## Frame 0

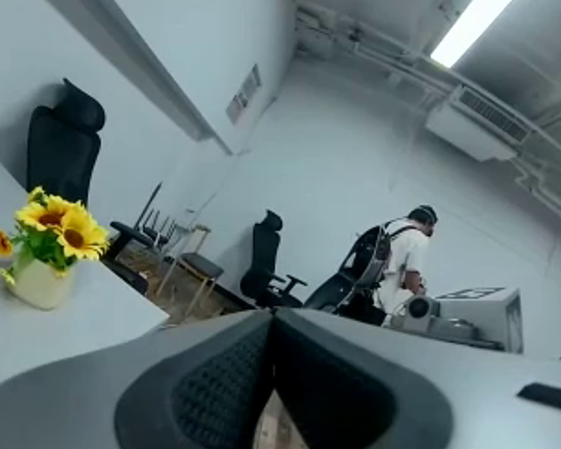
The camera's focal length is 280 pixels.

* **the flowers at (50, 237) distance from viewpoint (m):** 0.32
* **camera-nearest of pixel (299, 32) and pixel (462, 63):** pixel (462, 63)
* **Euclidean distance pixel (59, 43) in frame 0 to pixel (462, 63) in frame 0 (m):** 2.95
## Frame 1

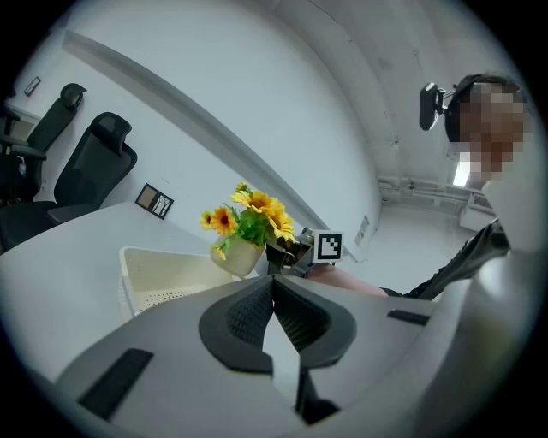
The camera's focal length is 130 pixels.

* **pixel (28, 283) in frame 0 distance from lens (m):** 0.32
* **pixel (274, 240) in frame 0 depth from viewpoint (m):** 2.71
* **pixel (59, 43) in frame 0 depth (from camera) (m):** 0.74
